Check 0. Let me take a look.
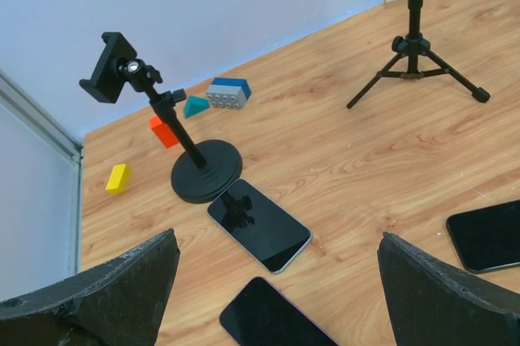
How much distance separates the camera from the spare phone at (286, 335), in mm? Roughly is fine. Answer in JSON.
{"estimate_mm": 368}
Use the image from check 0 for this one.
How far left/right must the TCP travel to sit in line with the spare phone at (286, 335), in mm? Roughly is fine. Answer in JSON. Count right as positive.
{"right_mm": 7}
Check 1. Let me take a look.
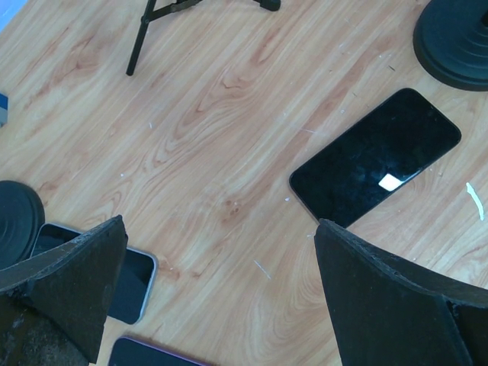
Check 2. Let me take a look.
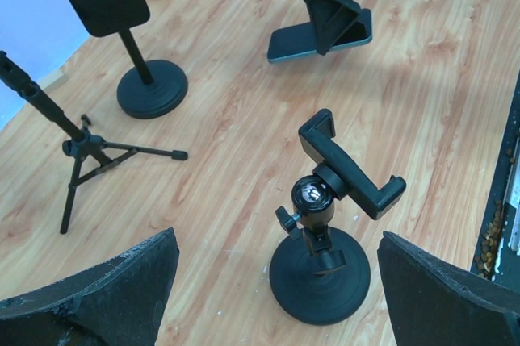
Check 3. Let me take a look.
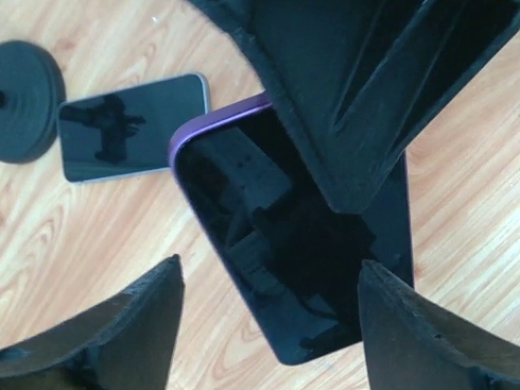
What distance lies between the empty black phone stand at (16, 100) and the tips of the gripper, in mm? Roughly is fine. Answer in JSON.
{"estimate_mm": 366}
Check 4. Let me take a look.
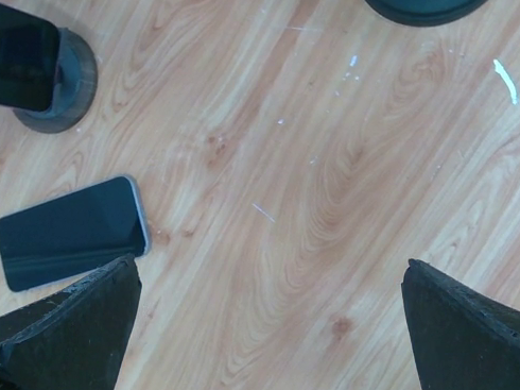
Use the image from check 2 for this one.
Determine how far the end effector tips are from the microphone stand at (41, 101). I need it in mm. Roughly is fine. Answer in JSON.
{"estimate_mm": 348}
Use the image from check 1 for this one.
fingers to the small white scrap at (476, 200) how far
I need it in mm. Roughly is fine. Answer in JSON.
{"estimate_mm": 259}
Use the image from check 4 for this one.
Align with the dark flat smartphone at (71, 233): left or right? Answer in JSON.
{"estimate": "left"}
